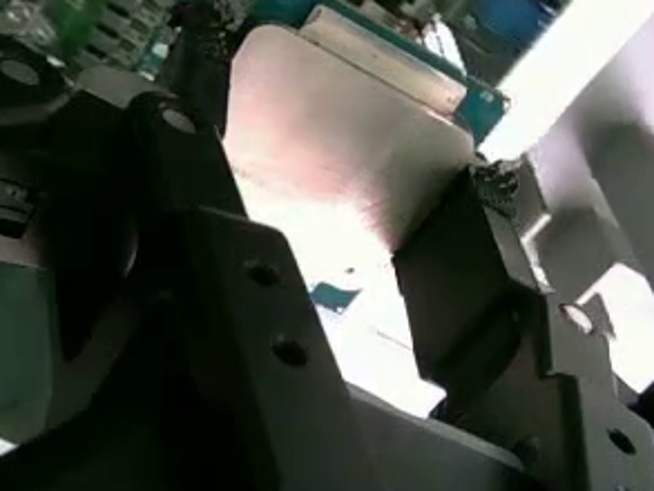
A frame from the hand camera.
By how much does the camera's distance to the surface at column 25, row 30 exceed its distance to the surface at column 358, row 65?
Approx. 20.9 cm
By how much does the camera's distance to the surface at column 18, row 257 exceed its distance to the surface at column 253, row 393?
Approx. 3.3 cm
Range to the surface at column 436, row 126?
Approx. 14.4 cm
Tell me the distance from the viewpoint to the surface at column 268, row 143.
Approx. 14.1 cm
What is the true 3D distance from the surface at column 25, row 30 to the surface at column 253, row 393?
Approx. 31.5 cm
Tell me how far into the scene the surface at column 251, row 97 sits, measured from the camera.
Approx. 13.6 cm
